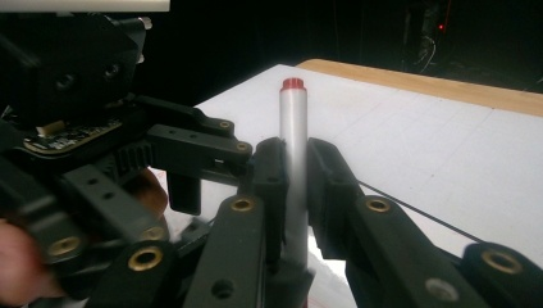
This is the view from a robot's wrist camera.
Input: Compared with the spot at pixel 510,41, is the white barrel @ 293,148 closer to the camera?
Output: yes
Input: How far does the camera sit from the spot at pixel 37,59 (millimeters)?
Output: ~86 millimeters
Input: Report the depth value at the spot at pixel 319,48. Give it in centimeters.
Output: ~149.4 centimeters
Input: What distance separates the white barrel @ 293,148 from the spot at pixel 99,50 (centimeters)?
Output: ~7.9 centimeters
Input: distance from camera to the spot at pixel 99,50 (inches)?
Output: ~4.0 inches
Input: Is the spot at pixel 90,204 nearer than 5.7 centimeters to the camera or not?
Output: no
